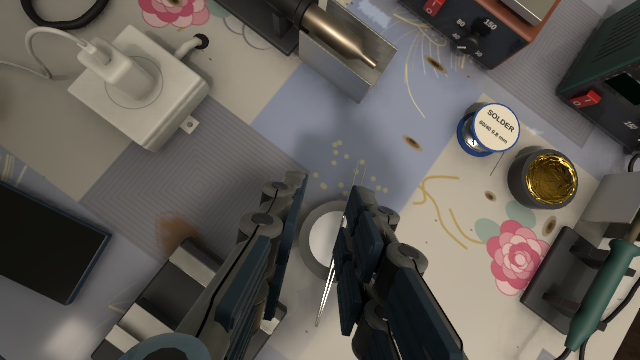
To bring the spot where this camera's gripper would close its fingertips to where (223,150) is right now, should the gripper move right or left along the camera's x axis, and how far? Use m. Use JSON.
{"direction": "left", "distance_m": 0.099}

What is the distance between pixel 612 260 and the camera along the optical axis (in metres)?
0.26

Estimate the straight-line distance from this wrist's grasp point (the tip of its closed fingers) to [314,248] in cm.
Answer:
13.8

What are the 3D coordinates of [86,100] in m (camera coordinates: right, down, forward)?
(-0.208, -0.071, 0.244)

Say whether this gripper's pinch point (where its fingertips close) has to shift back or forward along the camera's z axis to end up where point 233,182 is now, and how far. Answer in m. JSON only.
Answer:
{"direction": "forward", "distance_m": 0.132}

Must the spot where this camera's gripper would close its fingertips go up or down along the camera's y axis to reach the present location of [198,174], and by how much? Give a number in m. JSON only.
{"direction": "up", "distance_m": 0.033}

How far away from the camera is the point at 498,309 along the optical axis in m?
0.29

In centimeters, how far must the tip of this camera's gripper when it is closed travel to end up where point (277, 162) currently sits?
15.2

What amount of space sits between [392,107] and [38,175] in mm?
360

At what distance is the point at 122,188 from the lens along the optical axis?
0.878ft

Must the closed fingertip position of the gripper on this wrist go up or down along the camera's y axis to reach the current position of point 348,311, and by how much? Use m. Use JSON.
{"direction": "down", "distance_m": 0.027}

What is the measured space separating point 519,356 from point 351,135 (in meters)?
0.29

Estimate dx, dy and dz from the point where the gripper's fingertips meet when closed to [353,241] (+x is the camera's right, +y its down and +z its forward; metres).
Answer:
(0.015, 0.001, -0.018)

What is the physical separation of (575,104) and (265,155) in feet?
1.14

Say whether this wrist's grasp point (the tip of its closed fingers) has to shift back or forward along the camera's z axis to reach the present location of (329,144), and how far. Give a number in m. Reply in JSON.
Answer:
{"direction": "forward", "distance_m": 0.144}

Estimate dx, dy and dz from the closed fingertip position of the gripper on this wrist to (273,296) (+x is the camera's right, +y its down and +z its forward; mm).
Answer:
(-19, 19, -37)

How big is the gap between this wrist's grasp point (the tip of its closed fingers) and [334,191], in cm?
14.2

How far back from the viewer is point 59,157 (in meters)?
0.27

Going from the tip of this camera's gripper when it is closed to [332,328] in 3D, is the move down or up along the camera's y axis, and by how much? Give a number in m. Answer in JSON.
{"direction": "down", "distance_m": 0.121}

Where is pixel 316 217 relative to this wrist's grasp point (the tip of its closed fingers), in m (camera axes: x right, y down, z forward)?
(-0.004, 0.010, 0.132)
